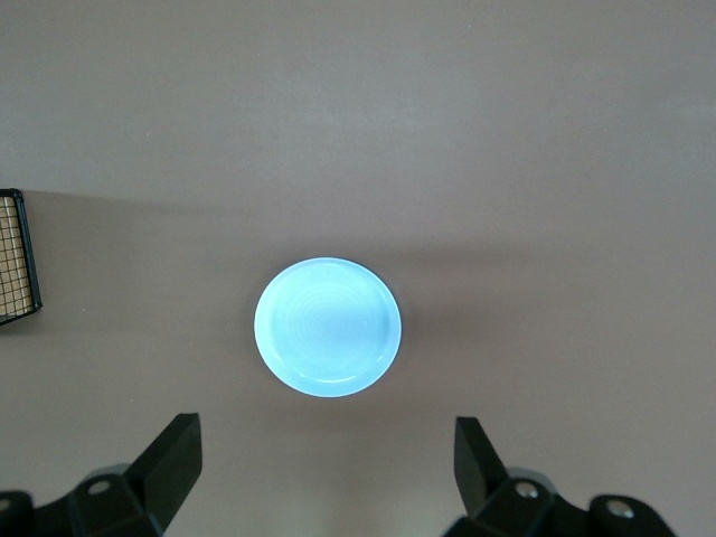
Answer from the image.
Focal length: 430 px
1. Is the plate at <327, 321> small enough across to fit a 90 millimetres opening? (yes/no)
No
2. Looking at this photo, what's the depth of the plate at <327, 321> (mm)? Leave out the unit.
559
